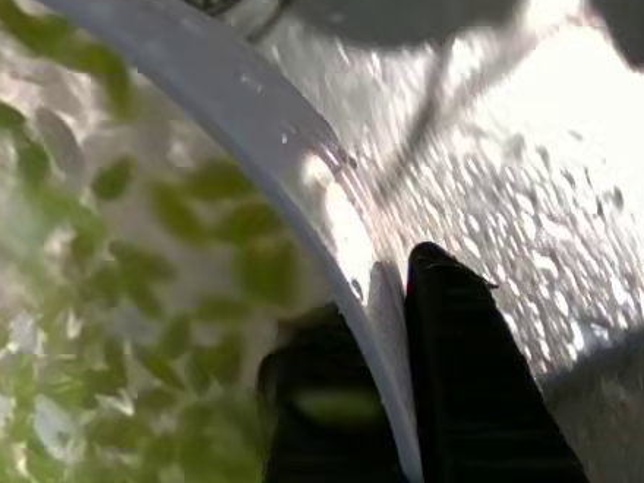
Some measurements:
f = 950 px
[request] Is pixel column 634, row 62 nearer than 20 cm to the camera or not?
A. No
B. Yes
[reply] A
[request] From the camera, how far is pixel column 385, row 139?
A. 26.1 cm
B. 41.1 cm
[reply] B
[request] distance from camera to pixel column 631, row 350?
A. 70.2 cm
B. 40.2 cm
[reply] B
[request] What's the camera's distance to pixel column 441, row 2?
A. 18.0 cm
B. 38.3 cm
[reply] B
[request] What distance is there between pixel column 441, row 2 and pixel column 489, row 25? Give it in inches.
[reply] 0.8 in
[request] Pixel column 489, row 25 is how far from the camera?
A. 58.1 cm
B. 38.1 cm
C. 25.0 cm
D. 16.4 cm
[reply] B
